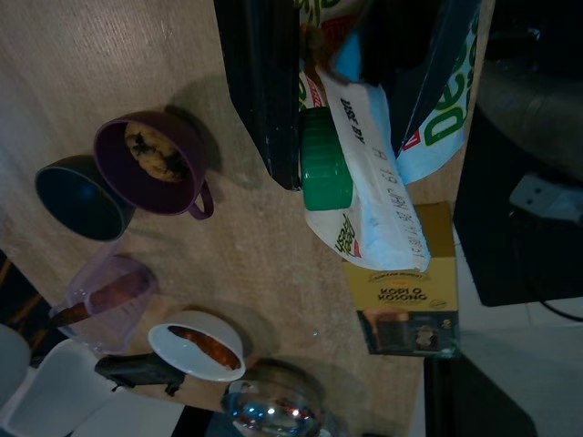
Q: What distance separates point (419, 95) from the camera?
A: 0.065 metres
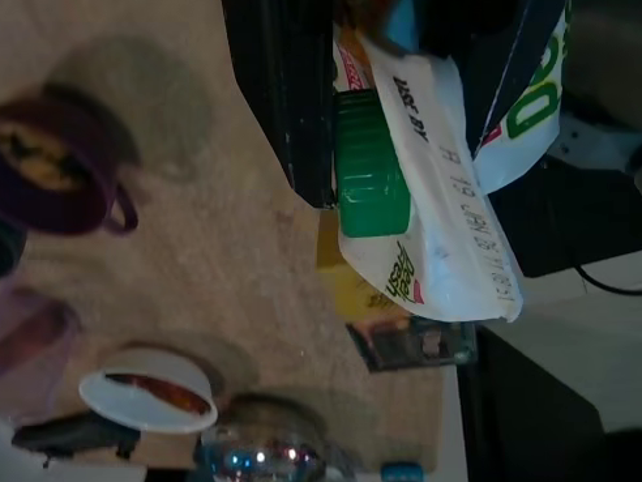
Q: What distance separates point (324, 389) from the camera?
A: 0.629 metres
